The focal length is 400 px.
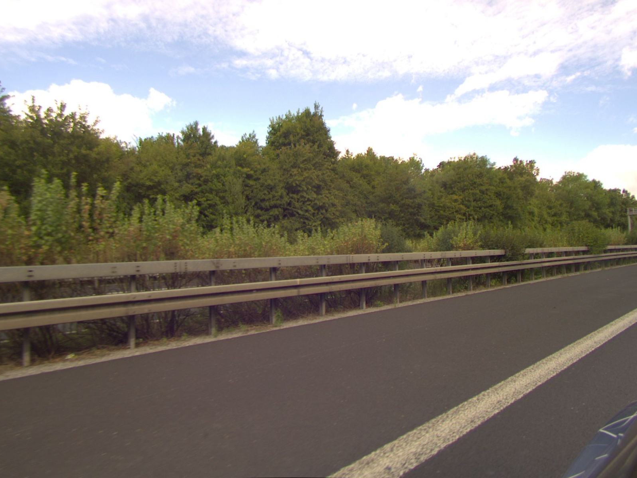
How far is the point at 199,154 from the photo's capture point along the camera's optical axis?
34.3 m

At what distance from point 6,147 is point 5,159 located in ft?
8.02

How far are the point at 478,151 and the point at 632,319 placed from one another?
61.0 metres

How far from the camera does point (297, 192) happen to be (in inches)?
1487

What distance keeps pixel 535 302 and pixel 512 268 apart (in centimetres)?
520

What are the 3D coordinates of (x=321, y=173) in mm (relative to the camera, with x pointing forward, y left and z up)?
(37321, -250, 5930)

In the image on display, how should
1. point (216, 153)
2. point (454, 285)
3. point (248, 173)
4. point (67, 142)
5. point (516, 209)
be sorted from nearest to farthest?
point (454, 285) → point (67, 142) → point (216, 153) → point (248, 173) → point (516, 209)

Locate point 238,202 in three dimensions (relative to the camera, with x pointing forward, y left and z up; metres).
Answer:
(29.96, 6.18, 2.69)

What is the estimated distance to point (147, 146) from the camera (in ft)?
112

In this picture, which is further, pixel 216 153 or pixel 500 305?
pixel 216 153

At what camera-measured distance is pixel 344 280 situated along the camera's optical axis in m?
8.51

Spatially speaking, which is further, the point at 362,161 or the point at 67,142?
the point at 362,161

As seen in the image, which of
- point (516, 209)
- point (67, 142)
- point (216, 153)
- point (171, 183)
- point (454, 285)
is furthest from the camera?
point (516, 209)

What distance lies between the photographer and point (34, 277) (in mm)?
4793

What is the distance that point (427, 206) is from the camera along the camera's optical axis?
49.3 meters

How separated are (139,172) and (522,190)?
55781 millimetres

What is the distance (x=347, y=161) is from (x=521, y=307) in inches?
1833

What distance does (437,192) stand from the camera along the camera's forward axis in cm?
5203

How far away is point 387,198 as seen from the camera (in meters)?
46.0

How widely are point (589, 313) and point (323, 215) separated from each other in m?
29.3

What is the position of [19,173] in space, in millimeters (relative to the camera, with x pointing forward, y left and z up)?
(20398, 16165, 3419)

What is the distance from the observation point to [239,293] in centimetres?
670

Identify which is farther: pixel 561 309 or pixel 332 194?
pixel 332 194
